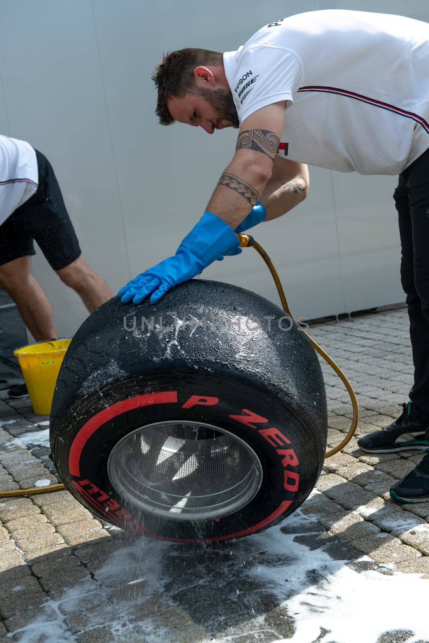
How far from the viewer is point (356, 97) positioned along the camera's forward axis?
235 centimetres

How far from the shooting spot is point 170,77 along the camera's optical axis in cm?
251

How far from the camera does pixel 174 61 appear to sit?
2498 mm

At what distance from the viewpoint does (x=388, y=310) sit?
19.4ft

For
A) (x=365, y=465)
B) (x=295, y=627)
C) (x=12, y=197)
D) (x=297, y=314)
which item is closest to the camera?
(x=295, y=627)

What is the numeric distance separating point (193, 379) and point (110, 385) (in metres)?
0.24

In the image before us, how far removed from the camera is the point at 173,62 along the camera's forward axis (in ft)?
8.20

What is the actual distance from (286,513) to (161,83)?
1674 mm

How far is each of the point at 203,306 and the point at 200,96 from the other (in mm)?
904

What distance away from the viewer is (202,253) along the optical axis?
2.11m

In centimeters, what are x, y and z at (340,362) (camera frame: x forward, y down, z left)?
(445, 28, -85)

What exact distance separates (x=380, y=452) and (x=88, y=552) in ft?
4.45

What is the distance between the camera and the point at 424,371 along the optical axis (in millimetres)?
2865

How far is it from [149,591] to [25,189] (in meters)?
2.57

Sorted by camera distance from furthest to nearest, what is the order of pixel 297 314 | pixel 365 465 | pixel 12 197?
pixel 297 314 > pixel 12 197 > pixel 365 465

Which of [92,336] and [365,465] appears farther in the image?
[365,465]

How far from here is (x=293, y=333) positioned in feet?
7.09

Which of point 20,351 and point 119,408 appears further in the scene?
point 20,351

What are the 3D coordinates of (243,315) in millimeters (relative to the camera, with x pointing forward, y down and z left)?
(2066, -18, -92)

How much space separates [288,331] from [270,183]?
105cm

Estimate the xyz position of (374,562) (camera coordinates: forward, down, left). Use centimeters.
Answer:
(211, 78, -51)

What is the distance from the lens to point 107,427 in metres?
1.96

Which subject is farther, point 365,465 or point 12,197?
point 12,197
